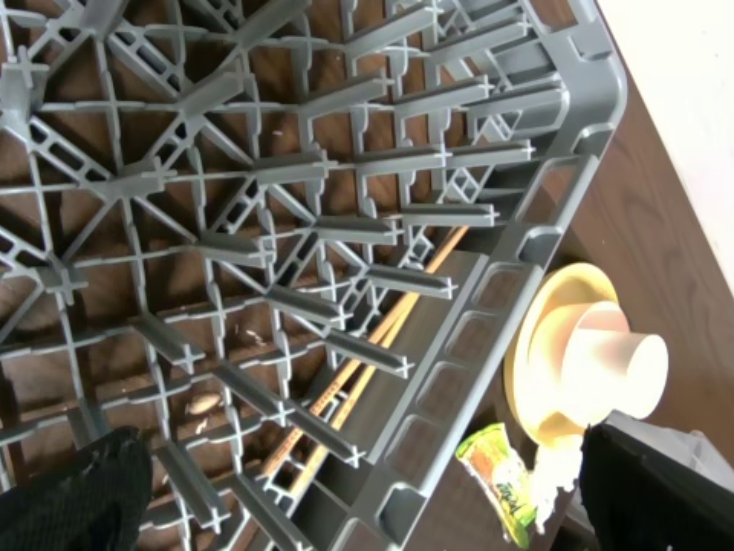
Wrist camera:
Q: How far from the camera would you say the surface at 80,184 is? (Unit: m)
A: Looks like 0.239 m.
Q: How far into the scene is the surface at 435,189, counting from the camera? (Unit: m)
A: That's 0.381 m.
Q: How far does the surface at 214,433 lie from the point of view of this shot? (Unit: m)
A: 0.297 m from the camera.
Q: Kindly provide the distance between the surface at 214,433 and the surface at 80,184. (Unit: m)
A: They're about 0.158 m apart.
Q: Work out how far the surface at 61,496 is from the camera's viewpoint. (Unit: m)
A: 0.067 m or so.
Q: Camera-to-surface at 344,453 range? (Unit: m)
A: Its depth is about 0.277 m.
Q: At what distance from the camera does the surface at 118,349 appear? (Unit: m)
A: It's about 0.265 m away.
Q: Give me the depth of the surface at 517,527. (Unit: m)
A: It's 0.481 m away.
